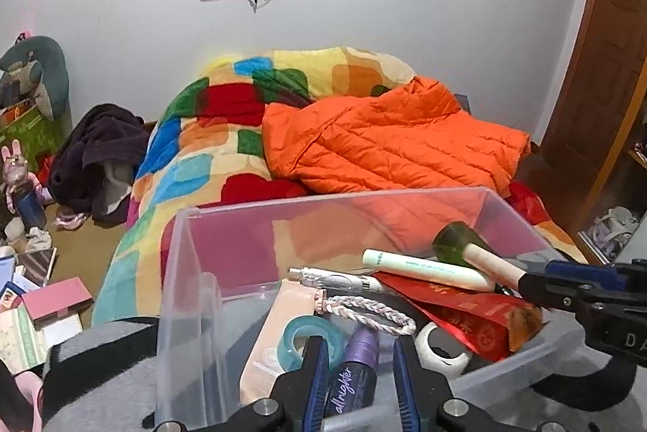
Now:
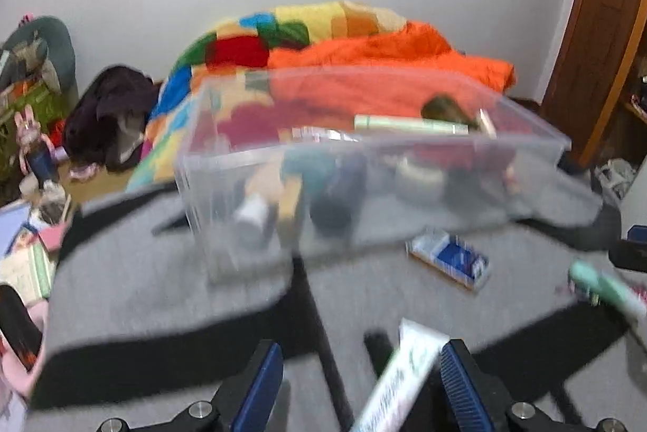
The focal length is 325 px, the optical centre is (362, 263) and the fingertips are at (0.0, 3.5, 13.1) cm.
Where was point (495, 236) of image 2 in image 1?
[512, 414]
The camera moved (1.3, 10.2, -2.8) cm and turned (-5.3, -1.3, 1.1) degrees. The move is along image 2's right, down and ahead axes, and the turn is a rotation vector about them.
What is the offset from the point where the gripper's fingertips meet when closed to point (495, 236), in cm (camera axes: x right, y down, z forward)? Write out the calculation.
Same point in image 1: (512, 414)
Lens distortion: too large to triangulate
Depth by eye: about 22.0 cm
Right of the camera: about 9.6 cm
Down from the camera: about -2.0 cm
Offset = (right, down, depth) - fingertips = (9.6, -2.0, 22.0) - (0.0, 3.5, 13.1) = (9.6, -5.5, 8.9) cm
Between the fingers? no
